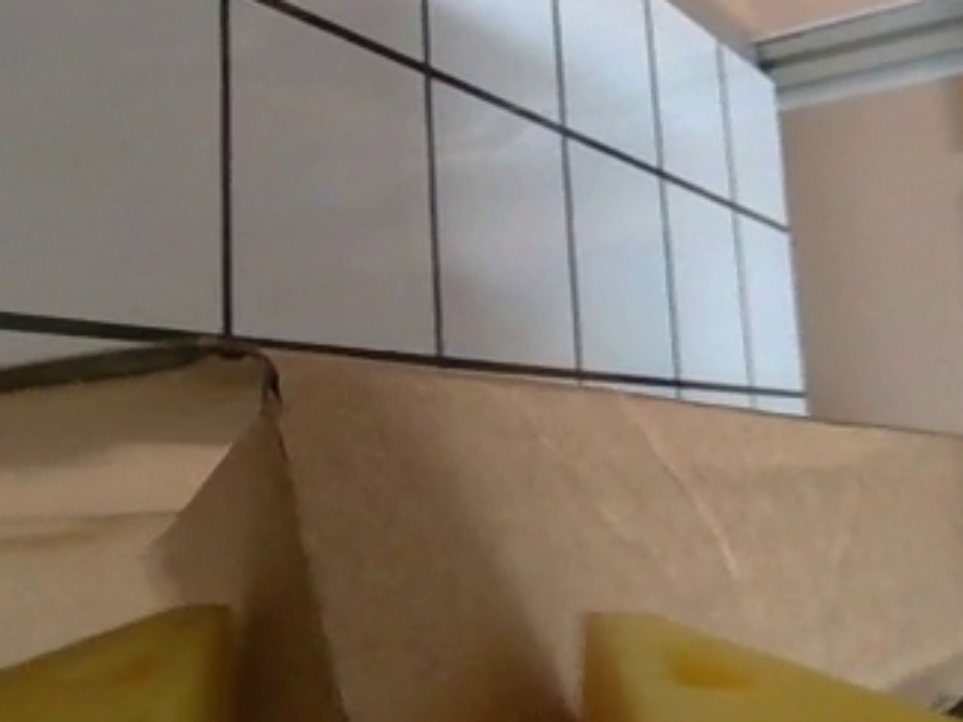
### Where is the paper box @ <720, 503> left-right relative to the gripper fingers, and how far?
right: 1.5 inches

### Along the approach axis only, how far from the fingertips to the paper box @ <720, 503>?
1.6 inches

